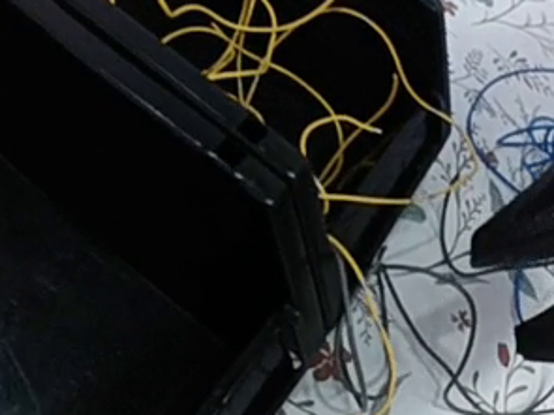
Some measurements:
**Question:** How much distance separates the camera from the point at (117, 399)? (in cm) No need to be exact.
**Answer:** About 19 cm.

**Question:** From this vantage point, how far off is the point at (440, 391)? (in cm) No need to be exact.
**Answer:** About 24 cm.

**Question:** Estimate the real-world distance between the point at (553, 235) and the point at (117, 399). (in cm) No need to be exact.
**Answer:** About 14 cm.

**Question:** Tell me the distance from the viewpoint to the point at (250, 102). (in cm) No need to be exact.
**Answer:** About 27 cm.

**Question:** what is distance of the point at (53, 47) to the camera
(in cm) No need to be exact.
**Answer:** About 16 cm.

